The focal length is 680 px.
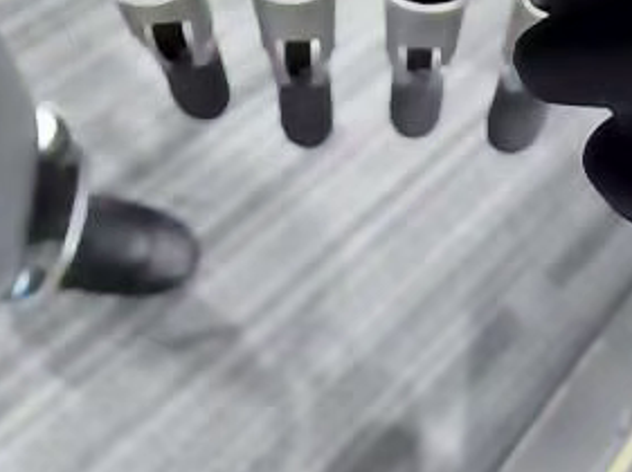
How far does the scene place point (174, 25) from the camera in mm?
138

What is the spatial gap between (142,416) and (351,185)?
244 millimetres

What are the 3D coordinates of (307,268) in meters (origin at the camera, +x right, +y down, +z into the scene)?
(-0.007, 0.027, 0.555)

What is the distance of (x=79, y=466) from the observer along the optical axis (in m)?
0.494

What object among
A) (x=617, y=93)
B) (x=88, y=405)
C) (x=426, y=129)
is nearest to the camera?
(x=617, y=93)

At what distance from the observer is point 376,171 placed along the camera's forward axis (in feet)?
1.913

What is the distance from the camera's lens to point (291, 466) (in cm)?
52.8

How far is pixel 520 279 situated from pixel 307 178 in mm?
213

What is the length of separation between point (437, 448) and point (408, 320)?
0.357ft

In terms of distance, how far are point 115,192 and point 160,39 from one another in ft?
1.311

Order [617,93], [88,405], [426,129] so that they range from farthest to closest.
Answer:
[88,405] → [426,129] → [617,93]

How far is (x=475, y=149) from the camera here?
61.0cm

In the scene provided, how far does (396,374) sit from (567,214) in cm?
22.5

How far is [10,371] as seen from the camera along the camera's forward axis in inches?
19.37

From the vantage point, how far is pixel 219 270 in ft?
1.763

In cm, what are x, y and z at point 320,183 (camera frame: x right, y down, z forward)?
(0.4, -4.3, 56.8)

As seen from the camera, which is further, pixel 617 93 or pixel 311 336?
pixel 311 336

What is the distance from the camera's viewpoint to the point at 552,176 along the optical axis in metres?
0.626

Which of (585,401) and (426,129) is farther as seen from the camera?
(585,401)

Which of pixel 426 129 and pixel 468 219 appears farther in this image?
pixel 468 219

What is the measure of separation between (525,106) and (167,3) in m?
0.072

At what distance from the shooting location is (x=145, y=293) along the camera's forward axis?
520mm

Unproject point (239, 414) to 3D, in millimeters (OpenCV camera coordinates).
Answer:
(-58, 137, 525)
